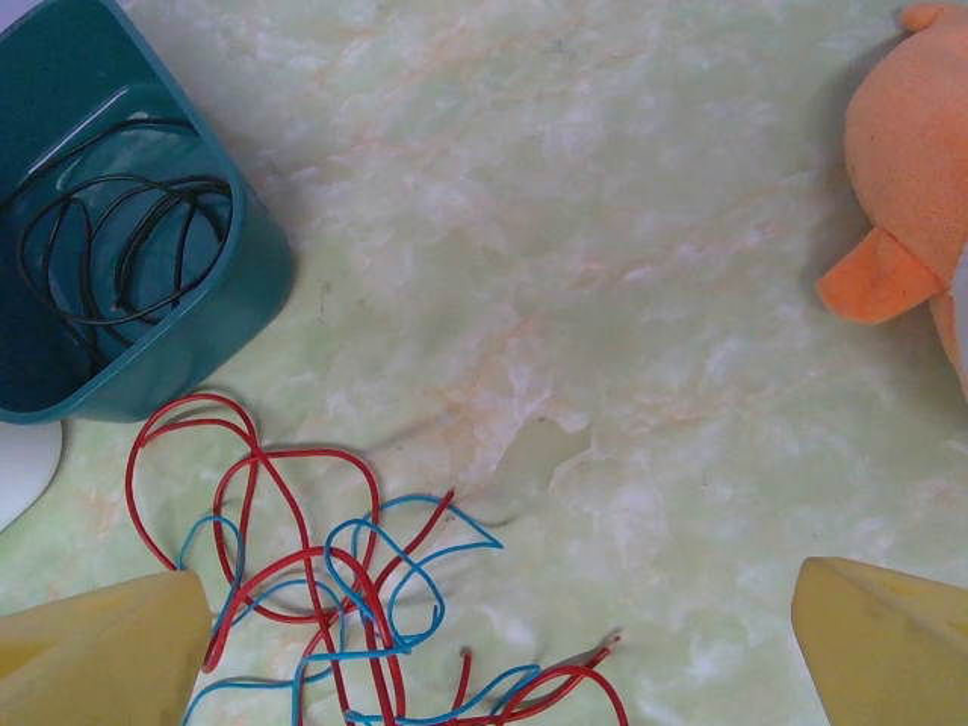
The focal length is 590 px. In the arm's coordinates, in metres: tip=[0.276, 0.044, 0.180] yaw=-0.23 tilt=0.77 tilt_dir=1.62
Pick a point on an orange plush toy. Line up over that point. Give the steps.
Orange plush toy: pixel (908, 182)
Going straight down, the gripper lands at: (603, 562)
Gap right in the picture: about 0.123 m
Gap up in the picture: about 0.128 m
Picture right, in the arm's axes = (cos(yaw), sin(yaw)) = (cos(-0.23), sin(-0.23)) = (0.974, -0.228)
Picture up, in the arm's axes = (-sin(yaw), cos(yaw)) = (0.228, 0.974)
Move = gap right * picture right + gap up * picture up = 0.123 * (0.974, -0.228) + 0.128 * (0.228, 0.974) = (0.149, 0.097) m
New position = tip + move = (0.276, 0.044) + (0.149, 0.097) = (0.425, 0.141) m
Length of the move = sqrt(0.149^2 + 0.097^2) = 0.178 m
Lined up already (within 0.02 m)? 0.178 >= 0.02, so no
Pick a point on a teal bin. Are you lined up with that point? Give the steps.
Teal bin: pixel (242, 303)
Going straight down, the gripper lands at: (603, 562)
Gap right in the picture: about -0.160 m
Gap up in the picture: about 0.123 m
Picture right, in the arm's axes = (cos(yaw), sin(yaw)) = (cos(-0.23), sin(-0.23)) = (0.974, -0.228)
Picture up, in the arm's axes = (-sin(yaw), cos(yaw)) = (0.228, 0.974)
Move = gap right * picture right + gap up * picture up = -0.160 * (0.974, -0.228) + 0.123 * (0.228, 0.974) = (-0.128, 0.156) m
New position = tip + move = (0.276, 0.044) + (-0.128, 0.156) = (0.148, 0.200) m
Length of the move = sqrt((-0.128)^2 + 0.156^2) = 0.202 m
Lined up (within 0.02 m)? 0.202 >= 0.02, so no
